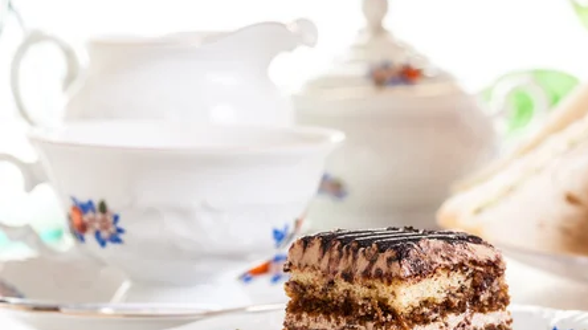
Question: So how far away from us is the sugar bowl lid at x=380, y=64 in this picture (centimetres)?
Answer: 85.1 centimetres

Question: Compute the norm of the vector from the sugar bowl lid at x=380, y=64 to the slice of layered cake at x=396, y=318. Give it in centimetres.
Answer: 33.3 centimetres

